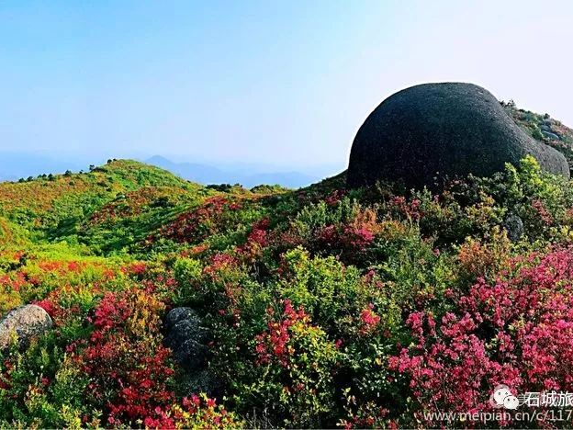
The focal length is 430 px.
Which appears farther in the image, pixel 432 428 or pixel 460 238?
pixel 460 238

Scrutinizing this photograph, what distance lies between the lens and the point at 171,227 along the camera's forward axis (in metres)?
24.9

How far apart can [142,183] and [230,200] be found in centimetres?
3039

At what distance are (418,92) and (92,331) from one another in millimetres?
15520

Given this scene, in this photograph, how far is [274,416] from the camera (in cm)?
636

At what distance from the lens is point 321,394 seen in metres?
6.25

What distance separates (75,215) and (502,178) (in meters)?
35.5

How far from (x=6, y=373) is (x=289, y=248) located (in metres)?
6.78

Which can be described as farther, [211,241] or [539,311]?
[211,241]

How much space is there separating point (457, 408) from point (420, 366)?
79 cm

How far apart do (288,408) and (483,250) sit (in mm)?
5033

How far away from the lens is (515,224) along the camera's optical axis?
11561mm

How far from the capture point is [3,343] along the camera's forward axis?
895 cm

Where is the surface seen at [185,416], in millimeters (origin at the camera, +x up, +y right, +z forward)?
(-2688, -1356, 5699)

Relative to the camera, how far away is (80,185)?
4651cm

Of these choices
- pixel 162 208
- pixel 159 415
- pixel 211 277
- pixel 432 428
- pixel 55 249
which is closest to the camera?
pixel 432 428

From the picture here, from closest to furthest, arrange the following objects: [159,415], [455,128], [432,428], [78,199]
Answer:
[432,428] → [159,415] → [455,128] → [78,199]

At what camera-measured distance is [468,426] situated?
524 cm

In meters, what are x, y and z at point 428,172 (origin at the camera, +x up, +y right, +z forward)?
(1.50, 4.97, 15.38)

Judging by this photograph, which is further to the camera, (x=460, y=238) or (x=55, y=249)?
(x=55, y=249)

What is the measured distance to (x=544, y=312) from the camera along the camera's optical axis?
22.4 feet

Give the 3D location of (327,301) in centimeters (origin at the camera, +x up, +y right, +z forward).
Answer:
(-157, 73, 781)

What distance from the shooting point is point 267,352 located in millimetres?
6864
